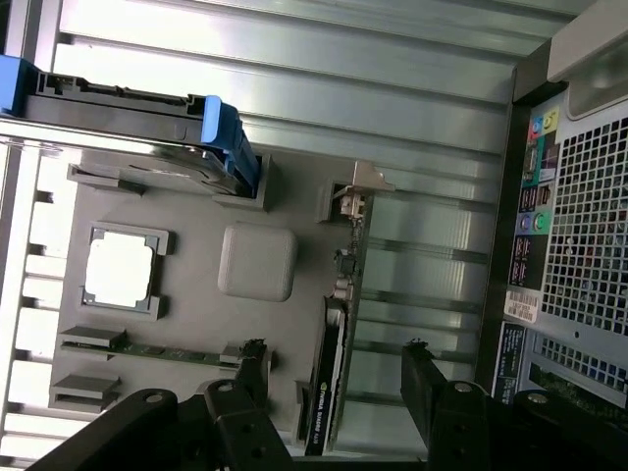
1. What is the depth value of the spot at pixel (532, 153)?
About 27.3 centimetres.
2. Judging by depth only, is the spot at pixel (198, 26) nearer to the viewer than the spot at pixel (134, 167)?
No.
3. depth of the spot at pixel (240, 208)
About 28.3 centimetres.
4. I'd like to know the distance between the spot at pixel (134, 167) and the spot at pixel (198, 26).
About 17.2 centimetres.
